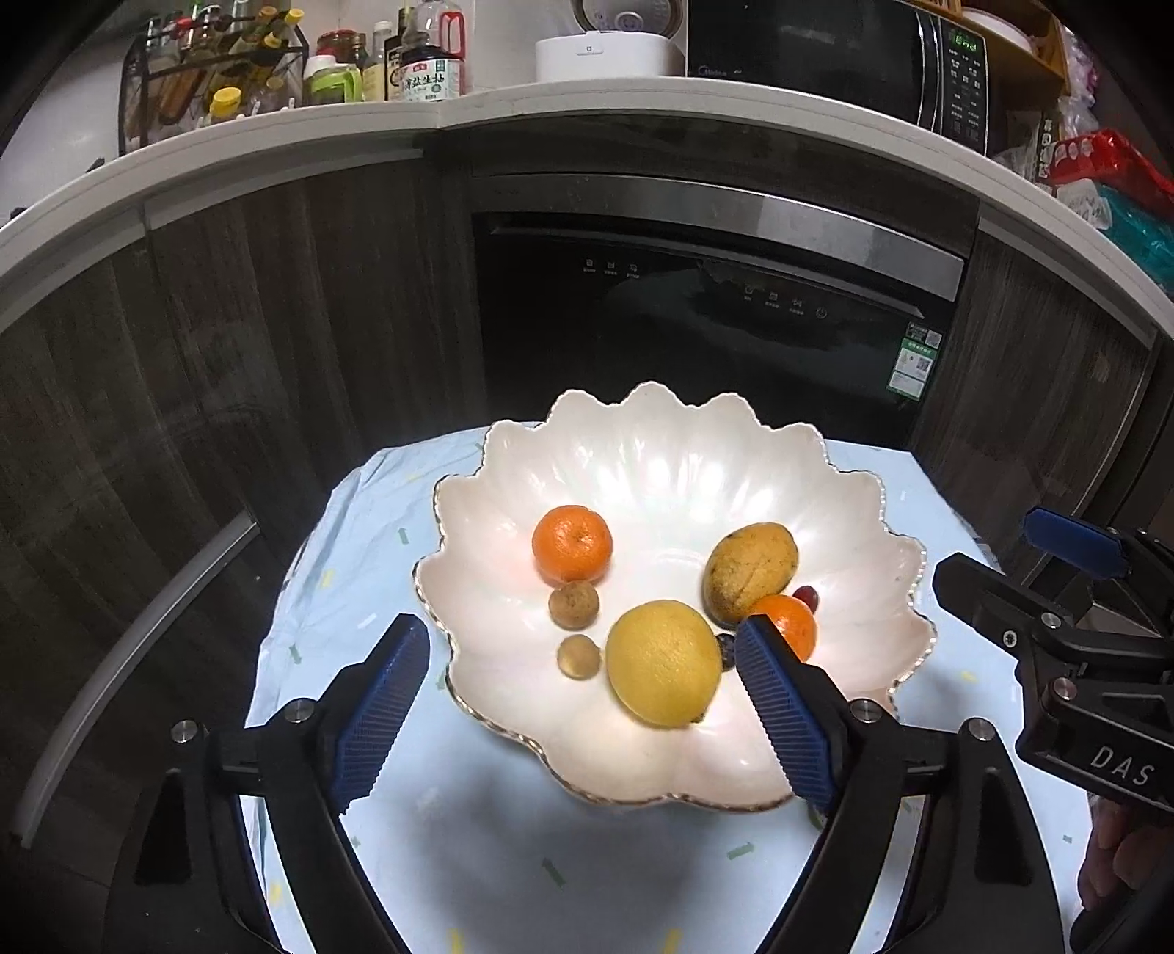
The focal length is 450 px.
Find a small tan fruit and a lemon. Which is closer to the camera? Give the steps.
Small tan fruit: at (572, 604), depth ≈ 23.6 cm
Lemon: at (662, 657), depth ≈ 18.4 cm
Compare the depths: 18.4 < 23.6
Answer: lemon
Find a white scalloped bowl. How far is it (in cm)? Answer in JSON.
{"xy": [674, 475], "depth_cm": 32.7}
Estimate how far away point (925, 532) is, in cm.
30.6
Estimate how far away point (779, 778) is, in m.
0.147
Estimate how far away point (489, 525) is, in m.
0.264
